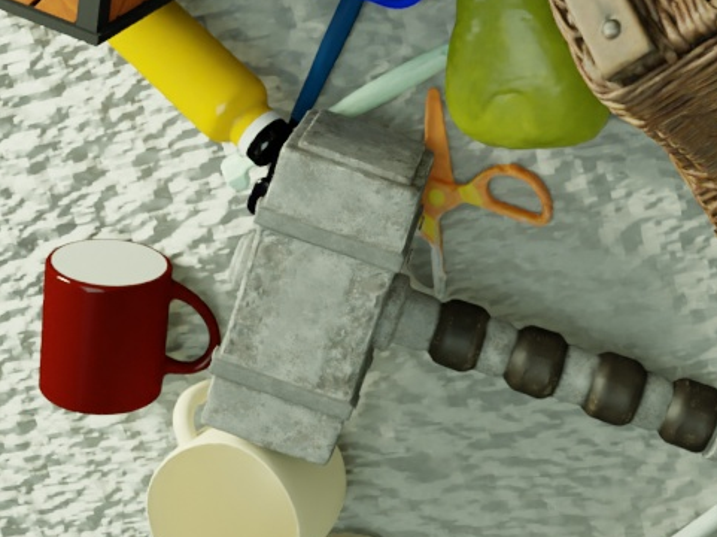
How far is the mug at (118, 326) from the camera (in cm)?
82.0
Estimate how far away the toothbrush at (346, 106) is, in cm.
75.5
